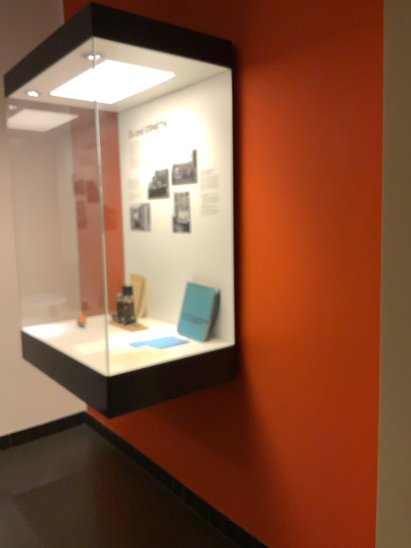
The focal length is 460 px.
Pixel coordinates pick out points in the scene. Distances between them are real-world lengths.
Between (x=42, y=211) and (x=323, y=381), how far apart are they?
215cm

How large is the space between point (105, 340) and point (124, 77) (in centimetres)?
109

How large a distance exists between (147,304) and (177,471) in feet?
2.85

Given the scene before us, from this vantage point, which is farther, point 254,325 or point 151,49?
point 254,325

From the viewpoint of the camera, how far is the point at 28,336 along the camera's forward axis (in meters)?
2.12

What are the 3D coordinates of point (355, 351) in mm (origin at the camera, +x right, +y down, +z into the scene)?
(484, 267, 1487)

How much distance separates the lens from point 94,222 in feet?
9.71

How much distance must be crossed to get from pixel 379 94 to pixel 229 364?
1.15 metres

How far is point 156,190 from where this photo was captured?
2309mm

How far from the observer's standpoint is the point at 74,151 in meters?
3.00

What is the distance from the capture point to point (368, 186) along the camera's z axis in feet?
4.60

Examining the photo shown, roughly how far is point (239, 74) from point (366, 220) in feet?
2.58

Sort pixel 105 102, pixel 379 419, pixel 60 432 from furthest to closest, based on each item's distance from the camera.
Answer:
pixel 60 432 > pixel 105 102 > pixel 379 419

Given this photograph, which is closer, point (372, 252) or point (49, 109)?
point (372, 252)

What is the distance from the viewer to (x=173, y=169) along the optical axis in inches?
85.1

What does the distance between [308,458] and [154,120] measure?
1643 mm

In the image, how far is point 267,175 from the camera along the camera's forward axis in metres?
1.72

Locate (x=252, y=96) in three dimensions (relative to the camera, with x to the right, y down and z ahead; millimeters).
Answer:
(180, -643, 1737)

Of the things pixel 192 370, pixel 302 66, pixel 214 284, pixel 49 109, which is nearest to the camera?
pixel 302 66

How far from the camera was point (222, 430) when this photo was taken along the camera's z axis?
2057 mm

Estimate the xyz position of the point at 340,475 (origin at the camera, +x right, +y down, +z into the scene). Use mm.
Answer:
(461, 704, 1574)

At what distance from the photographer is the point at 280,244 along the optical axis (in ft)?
5.58

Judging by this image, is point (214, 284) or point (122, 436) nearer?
point (214, 284)
